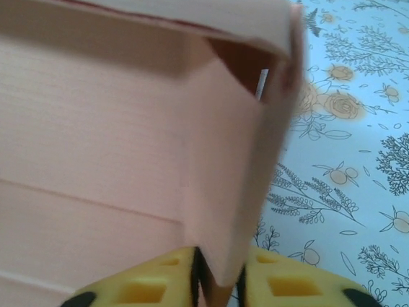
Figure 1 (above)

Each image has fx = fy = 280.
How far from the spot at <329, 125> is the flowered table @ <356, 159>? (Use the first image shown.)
3.2 centimetres

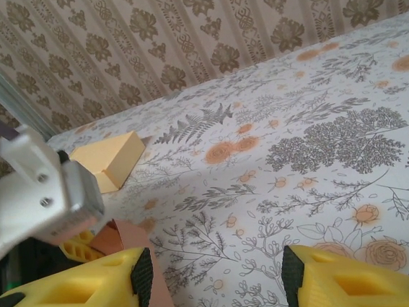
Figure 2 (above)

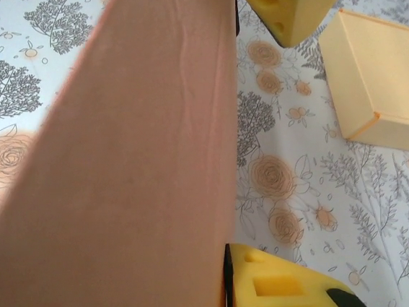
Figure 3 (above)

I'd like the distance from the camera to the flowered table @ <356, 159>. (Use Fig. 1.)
19.9 centimetres

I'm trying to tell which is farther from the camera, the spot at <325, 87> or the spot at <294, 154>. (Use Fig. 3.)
the spot at <325, 87>

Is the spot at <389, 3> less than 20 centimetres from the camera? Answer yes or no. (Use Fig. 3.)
no

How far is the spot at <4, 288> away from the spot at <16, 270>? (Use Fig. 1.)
1.0 centimetres

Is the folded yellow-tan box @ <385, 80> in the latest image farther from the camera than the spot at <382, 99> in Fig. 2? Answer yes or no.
no

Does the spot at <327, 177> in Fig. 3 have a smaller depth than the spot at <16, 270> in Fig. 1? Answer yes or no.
no

